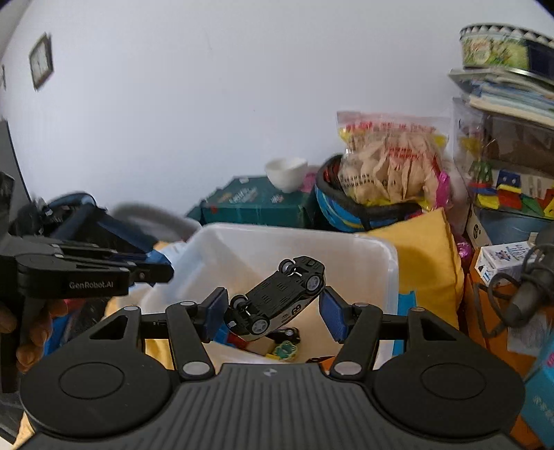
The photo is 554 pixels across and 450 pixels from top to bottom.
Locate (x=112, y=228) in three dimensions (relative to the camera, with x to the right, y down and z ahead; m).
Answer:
(-0.479, -0.019, 0.639)

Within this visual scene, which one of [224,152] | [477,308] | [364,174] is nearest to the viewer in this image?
[477,308]

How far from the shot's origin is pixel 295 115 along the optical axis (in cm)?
53.9

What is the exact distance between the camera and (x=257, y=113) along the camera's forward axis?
0.56 metres

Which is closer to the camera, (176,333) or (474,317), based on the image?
(176,333)

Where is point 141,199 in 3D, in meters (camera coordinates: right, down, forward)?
(-0.483, -0.127, 0.816)

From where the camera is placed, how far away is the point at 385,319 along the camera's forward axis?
85 millimetres

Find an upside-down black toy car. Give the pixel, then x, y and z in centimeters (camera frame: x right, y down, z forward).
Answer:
[277,297], at (0.0, 3.1, 12.6)

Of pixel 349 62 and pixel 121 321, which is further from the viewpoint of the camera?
pixel 349 62

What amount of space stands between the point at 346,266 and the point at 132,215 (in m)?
0.88

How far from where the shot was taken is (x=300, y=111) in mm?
532

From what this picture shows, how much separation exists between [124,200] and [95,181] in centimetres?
17.0

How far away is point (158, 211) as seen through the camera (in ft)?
2.74

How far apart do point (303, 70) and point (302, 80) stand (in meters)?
0.02

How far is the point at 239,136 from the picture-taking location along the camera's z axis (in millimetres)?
606

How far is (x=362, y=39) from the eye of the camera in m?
0.40

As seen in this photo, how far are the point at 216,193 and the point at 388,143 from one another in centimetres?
41.6

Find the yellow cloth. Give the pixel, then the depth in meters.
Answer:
[429, 263], 0.329 meters

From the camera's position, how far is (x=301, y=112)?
1.743 ft
